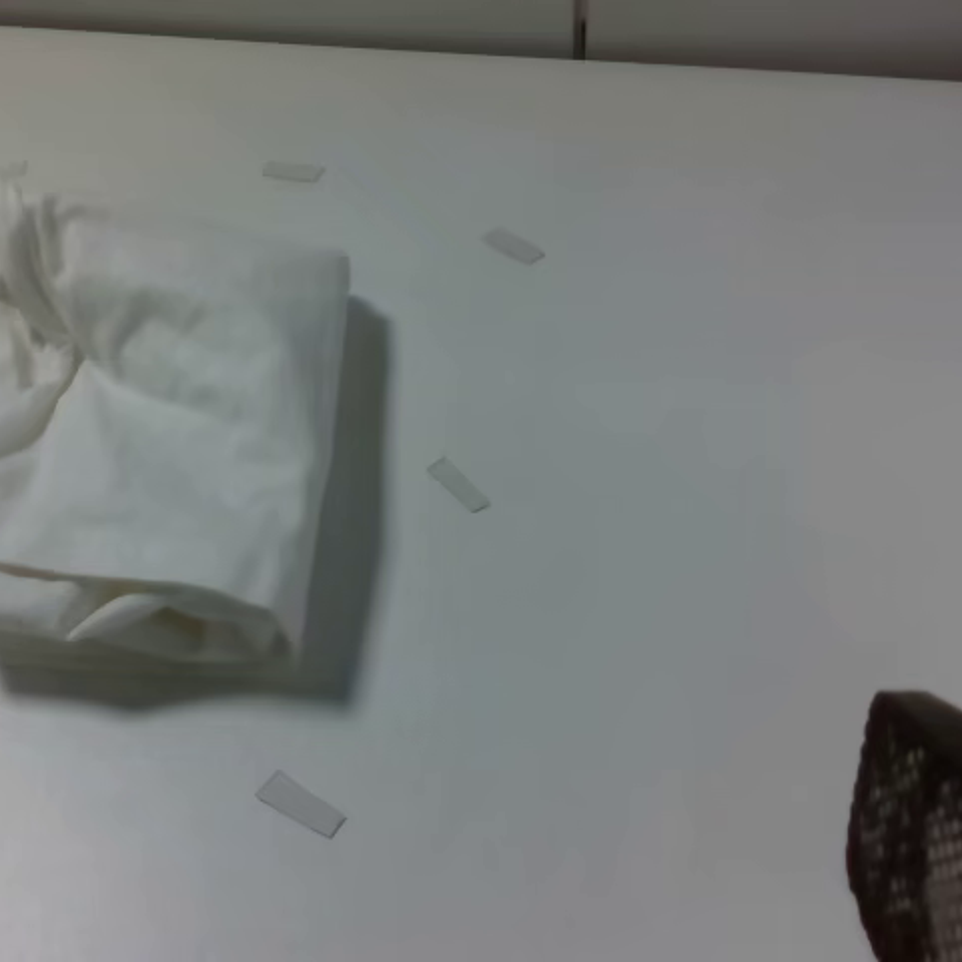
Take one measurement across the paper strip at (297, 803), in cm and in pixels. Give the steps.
Physical size ≈ 2.8 cm
Endpoints: (267, 784), (338, 830)
Size in the image = √((338 − 267)² + (830 − 784)²) = 85 px
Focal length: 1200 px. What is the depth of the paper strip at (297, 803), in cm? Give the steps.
Distance from the camera = focal length × physical size / size in the image = 1200 × 2.8 / 85 = 39.5 cm
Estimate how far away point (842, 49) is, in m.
0.642
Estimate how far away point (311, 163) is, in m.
0.631
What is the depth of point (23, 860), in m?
0.388
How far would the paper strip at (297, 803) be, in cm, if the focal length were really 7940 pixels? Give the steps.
Distance from the camera = focal length × physical size / size in the image = 7940 × 2.8 / 85 = 261.6 cm
